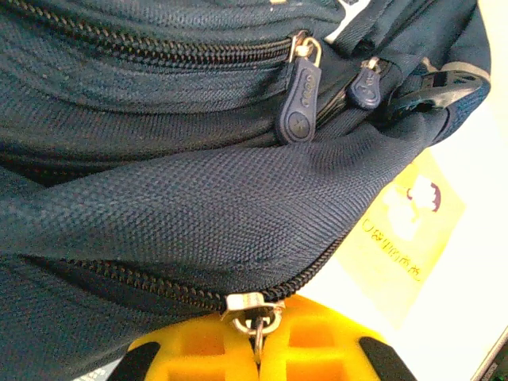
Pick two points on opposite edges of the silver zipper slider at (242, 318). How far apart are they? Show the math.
Actual size ≈ 1.1 cm
Edges: (226, 310), (270, 333)
Size in the image = √((270 − 226)² + (333 − 310)²) = 50 px
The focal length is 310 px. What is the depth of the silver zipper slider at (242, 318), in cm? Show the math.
Depth = focal length × actual size / size in the image = 310 × 1.1 / 50 = 6.8 cm
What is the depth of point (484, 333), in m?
0.41
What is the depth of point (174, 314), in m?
0.07
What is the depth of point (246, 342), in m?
0.07
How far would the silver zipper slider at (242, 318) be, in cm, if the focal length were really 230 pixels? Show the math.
Depth = focal length × actual size / size in the image = 230 × 1.1 / 50 = 5.1 cm
